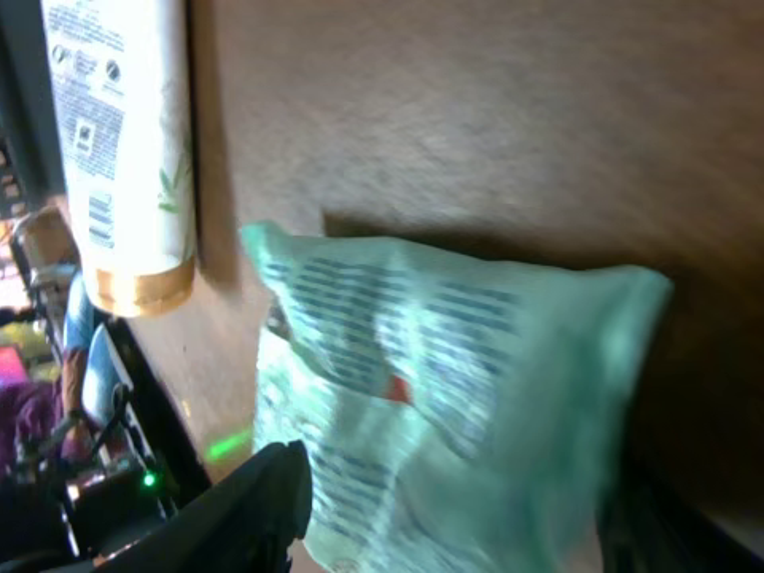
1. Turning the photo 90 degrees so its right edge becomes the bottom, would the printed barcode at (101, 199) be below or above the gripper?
above
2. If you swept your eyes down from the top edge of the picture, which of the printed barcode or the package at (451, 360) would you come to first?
the printed barcode
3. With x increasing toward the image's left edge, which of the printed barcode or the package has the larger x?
the printed barcode
